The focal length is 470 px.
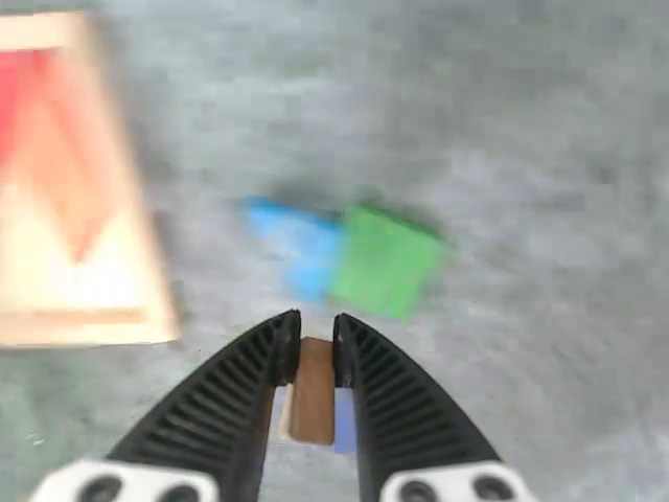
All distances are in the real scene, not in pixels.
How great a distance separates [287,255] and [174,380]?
8.7 cm

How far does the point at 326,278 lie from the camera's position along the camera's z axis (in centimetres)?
17.7

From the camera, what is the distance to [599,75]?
0.15 m

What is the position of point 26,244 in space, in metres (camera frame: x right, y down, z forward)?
(-0.123, -0.003, 0.183)

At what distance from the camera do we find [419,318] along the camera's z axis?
195 mm

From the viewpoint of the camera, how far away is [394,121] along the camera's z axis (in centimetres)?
16.1

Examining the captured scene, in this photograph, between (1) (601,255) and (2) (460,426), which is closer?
(2) (460,426)

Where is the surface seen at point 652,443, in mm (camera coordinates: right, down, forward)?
(145, 90, 221)

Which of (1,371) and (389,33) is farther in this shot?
(1,371)

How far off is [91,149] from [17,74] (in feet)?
0.10

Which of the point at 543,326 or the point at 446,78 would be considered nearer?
the point at 446,78

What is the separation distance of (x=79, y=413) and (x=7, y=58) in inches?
6.21

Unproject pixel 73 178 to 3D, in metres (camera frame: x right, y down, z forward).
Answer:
(-0.093, -0.025, 0.163)

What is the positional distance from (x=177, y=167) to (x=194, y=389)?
9.8 cm

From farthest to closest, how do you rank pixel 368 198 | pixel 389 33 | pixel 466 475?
pixel 368 198, pixel 389 33, pixel 466 475

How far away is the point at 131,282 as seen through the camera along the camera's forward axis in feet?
0.62

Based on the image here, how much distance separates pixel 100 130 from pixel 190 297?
0.07m

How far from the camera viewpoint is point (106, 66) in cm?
15.1

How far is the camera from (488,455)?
0.08 m

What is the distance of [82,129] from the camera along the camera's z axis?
15.6cm

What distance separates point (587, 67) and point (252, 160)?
11.5 cm

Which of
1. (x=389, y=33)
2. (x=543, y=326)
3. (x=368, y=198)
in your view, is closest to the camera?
(x=389, y=33)

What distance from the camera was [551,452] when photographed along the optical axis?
224mm
